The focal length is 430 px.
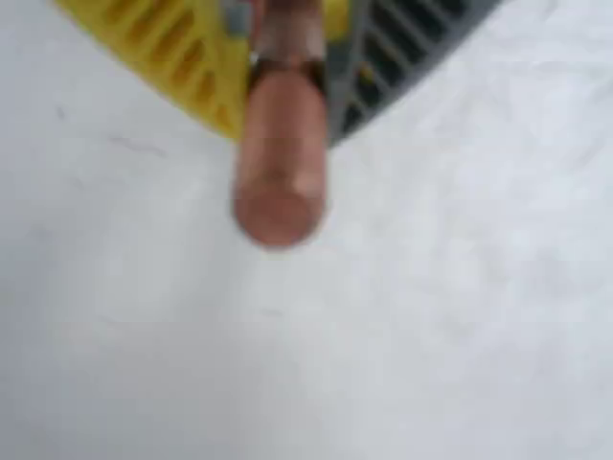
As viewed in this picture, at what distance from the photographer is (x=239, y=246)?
0.159m

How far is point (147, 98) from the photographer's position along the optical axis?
0.138 meters

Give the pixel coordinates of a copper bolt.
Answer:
[280, 163]
